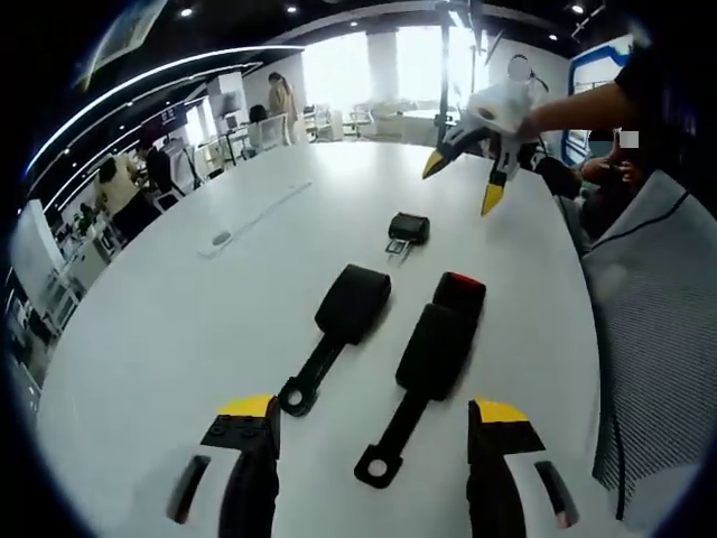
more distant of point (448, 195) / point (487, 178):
point (487, 178)
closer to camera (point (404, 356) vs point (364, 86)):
point (404, 356)
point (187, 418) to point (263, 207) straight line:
15.3 in
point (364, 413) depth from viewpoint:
6.4 in
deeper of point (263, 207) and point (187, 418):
point (263, 207)
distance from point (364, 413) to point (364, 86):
155.6 in
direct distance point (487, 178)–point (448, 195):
6.7 in
